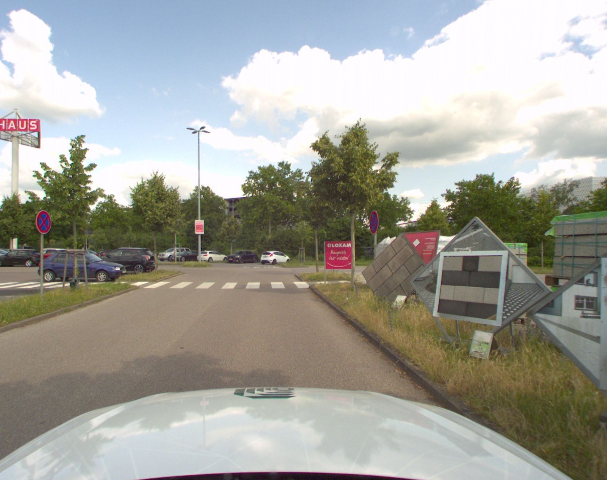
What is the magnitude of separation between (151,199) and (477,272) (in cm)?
1699

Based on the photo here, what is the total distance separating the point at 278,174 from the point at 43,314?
5295 cm

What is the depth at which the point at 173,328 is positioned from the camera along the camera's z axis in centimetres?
670

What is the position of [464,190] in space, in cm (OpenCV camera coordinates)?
(1802, -555, 4503)

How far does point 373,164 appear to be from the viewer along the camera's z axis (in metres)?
11.2

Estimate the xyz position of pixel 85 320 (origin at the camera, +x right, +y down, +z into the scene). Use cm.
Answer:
(-467, 170, 734)

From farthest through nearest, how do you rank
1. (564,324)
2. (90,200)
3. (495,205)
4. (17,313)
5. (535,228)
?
(495,205), (535,228), (90,200), (17,313), (564,324)

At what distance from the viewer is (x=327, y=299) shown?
408 inches

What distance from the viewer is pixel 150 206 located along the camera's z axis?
60.0 feet

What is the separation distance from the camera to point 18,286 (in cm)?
1387

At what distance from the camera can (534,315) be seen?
10.5 ft

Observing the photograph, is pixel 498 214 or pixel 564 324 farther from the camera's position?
pixel 498 214

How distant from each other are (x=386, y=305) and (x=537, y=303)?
4.27 m

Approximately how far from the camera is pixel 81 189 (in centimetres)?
990

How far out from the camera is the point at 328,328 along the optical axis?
7.01 meters

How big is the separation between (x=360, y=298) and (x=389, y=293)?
172 cm

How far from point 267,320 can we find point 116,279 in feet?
37.0

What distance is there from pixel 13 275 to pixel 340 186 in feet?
65.0

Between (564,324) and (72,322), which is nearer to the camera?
(564,324)

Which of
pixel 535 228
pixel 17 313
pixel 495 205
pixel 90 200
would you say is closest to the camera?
pixel 17 313

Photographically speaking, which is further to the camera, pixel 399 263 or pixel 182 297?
pixel 182 297

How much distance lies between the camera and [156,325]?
700cm

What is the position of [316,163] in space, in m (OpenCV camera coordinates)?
(0.35, -2.49, 12.37)
